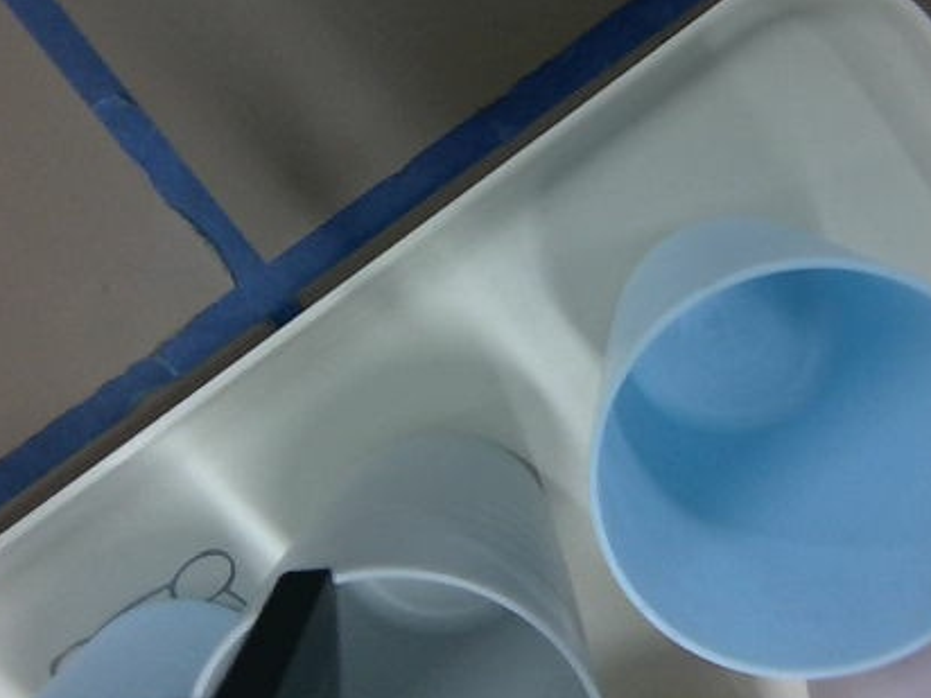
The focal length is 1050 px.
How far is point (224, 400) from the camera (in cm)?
26.1
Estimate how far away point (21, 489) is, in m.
0.268
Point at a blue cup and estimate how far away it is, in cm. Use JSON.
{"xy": [812, 443], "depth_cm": 24.2}
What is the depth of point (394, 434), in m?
0.265
